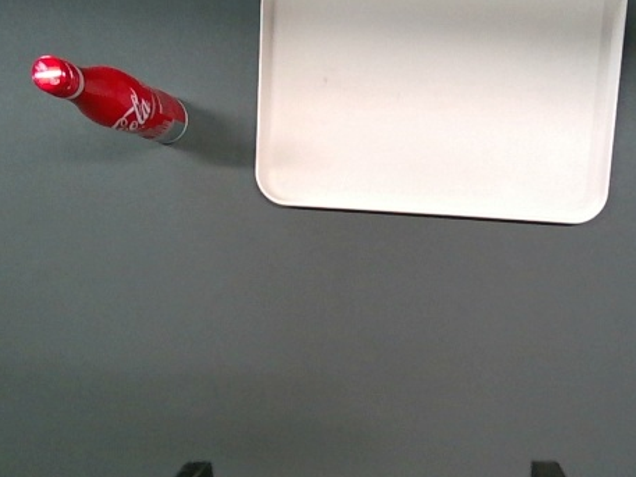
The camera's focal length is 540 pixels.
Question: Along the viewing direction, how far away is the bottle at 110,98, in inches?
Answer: Looks like 18.0 in.

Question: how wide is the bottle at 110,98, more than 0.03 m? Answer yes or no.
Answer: Yes

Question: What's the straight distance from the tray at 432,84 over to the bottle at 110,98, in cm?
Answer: approx 30.9 cm

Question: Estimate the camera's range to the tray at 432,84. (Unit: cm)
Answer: It's roughly 57.0 cm from the lens.

